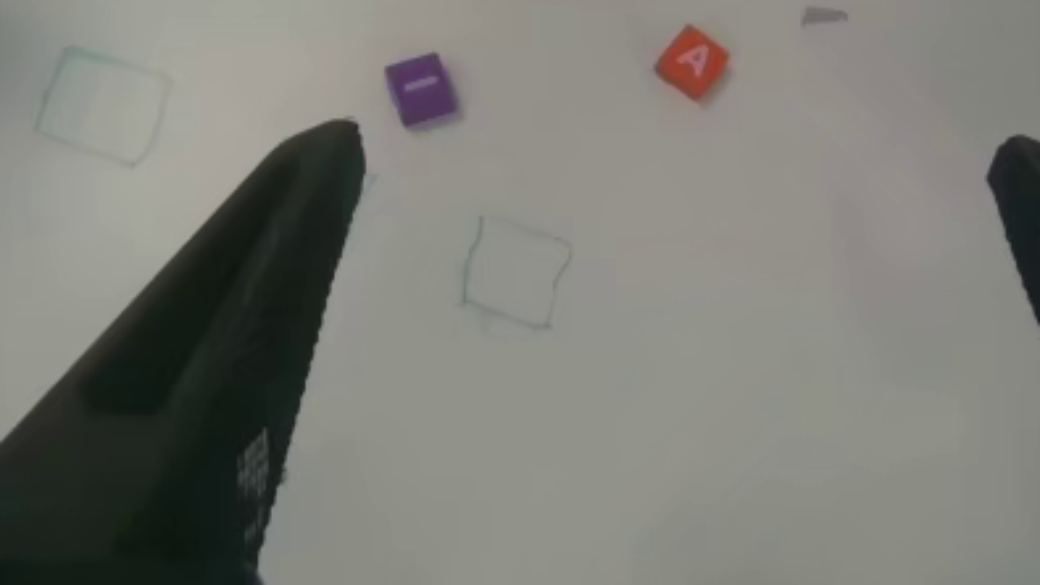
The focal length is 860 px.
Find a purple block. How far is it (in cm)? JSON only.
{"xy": [419, 83], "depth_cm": 44.6}
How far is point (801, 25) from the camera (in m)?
0.502
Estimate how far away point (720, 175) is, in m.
0.472
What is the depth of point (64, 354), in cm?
40.7
